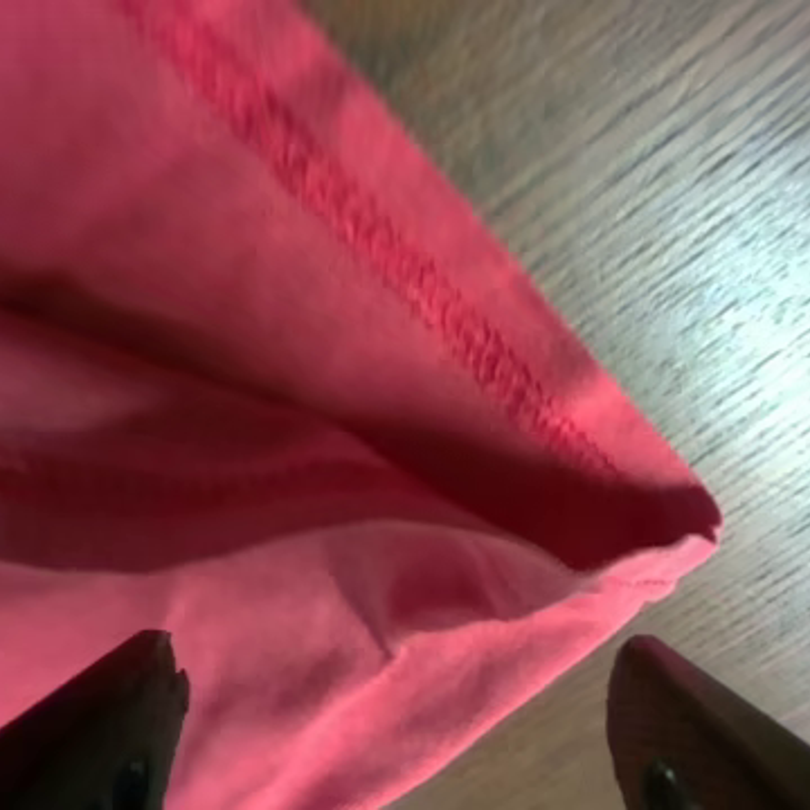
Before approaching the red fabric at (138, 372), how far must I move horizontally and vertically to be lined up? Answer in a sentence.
The lateral and vertical move bringing the gripper in line with the red fabric is 34 millimeters to the left and 35 millimeters up.
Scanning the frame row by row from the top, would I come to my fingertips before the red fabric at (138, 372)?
No.
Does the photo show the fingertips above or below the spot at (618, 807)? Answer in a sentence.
The fingertips appear above the spot at (618, 807) in the photo.
